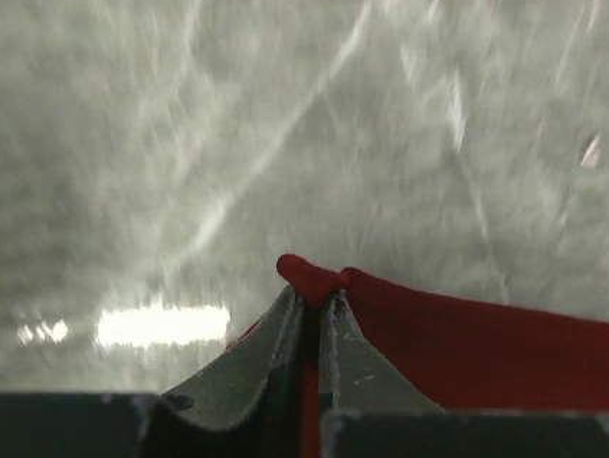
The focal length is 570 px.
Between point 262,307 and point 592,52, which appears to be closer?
point 262,307

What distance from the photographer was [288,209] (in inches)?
8.54

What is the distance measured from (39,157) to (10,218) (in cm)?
2.4

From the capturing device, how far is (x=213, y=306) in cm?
21.0

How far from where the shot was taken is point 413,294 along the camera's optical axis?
21.4cm

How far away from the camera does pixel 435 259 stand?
0.218m

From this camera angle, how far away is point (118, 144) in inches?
8.51

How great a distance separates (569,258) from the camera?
8.72 inches

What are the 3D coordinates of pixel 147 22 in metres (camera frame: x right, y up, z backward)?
(-0.061, 0.081, -0.224)

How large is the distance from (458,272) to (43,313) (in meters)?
0.154

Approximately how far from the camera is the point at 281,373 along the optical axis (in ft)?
0.292

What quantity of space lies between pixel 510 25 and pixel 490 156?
59 millimetres

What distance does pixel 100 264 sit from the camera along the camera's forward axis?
209mm

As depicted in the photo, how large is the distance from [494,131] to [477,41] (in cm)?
4.0

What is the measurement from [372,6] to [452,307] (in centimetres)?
12.7

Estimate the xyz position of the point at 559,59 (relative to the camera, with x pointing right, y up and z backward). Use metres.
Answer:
(0.109, 0.072, -0.234)

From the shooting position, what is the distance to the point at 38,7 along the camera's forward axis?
0.222 meters

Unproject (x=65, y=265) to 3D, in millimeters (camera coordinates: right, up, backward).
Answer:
(-86, -13, -209)

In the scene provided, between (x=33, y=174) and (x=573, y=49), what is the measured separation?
0.224m

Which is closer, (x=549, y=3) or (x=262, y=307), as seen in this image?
(x=262, y=307)
